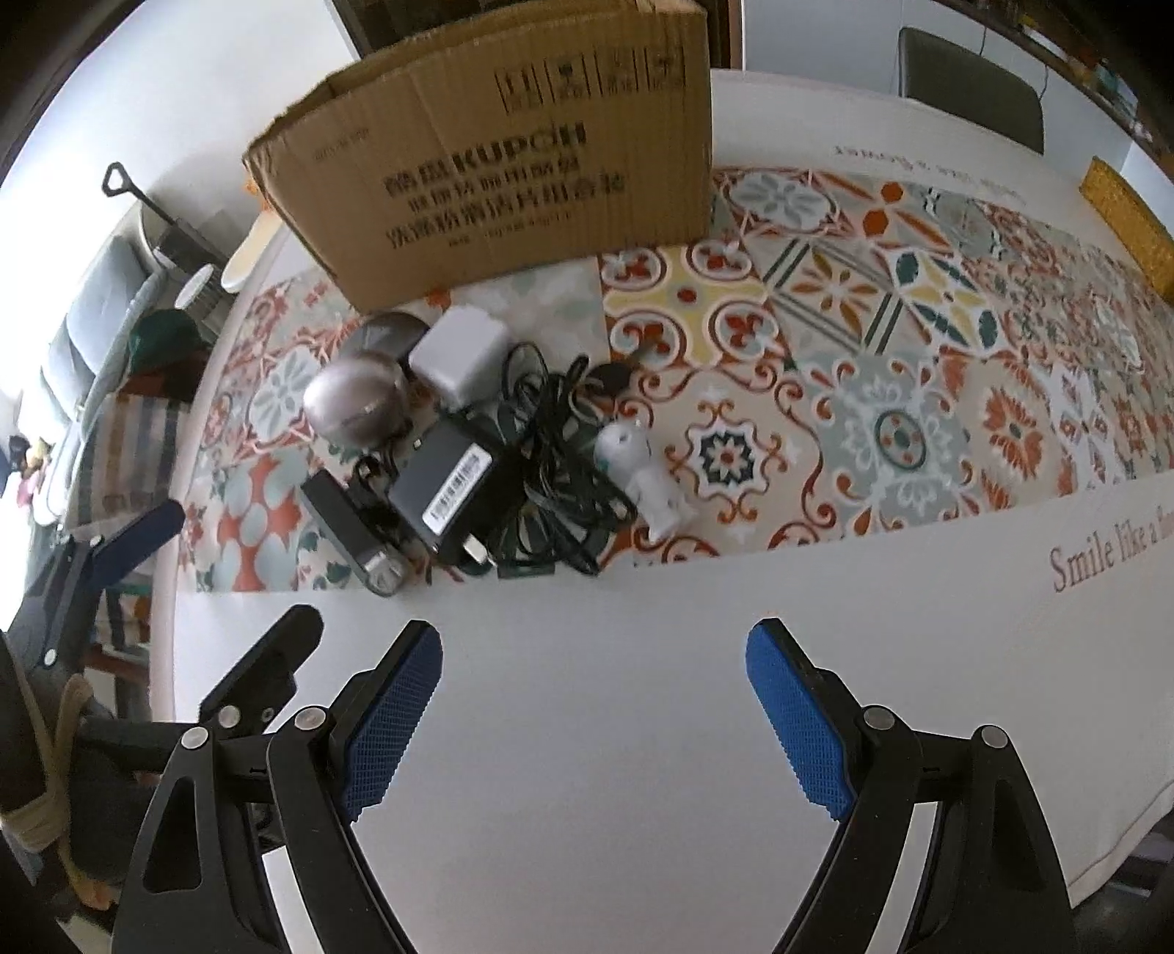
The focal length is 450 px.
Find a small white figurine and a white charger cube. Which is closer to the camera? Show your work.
Small white figurine: pixel (625, 455), depth ≈ 16.8 cm
White charger cube: pixel (458, 356), depth ≈ 19.5 cm
Depths: 16.8 < 19.5
Closer to the camera: small white figurine
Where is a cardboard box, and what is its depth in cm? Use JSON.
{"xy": [544, 130], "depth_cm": 15.3}
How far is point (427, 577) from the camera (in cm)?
19.3
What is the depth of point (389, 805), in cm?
16.0
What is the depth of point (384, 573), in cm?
17.7
